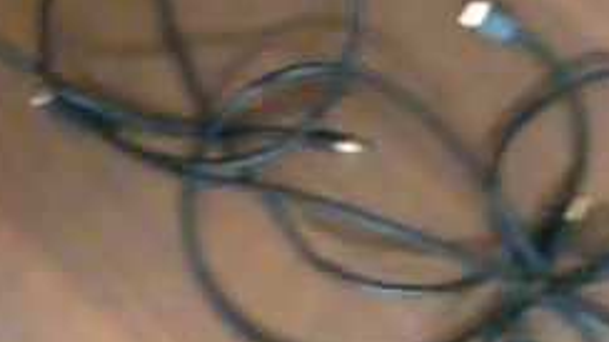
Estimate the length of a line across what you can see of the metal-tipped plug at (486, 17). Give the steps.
Physical size ≈ 3.3 cm
Edge pixels: (464, 6), (517, 33)
Apparent size = √((517 - 464)² + (33 - 6)²) = 59 px
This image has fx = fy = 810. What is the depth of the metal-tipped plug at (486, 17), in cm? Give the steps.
Depth = focal length × physical size / apparent size = 810 × 3.3 / 59 = 45.3 cm
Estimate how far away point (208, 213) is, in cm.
41.6
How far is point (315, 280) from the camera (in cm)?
41.1
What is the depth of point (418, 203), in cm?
42.2
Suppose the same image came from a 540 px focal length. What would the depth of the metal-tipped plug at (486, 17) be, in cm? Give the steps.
Depth = focal length × physical size / apparent size = 540 × 3.3 / 59 = 30.2 cm
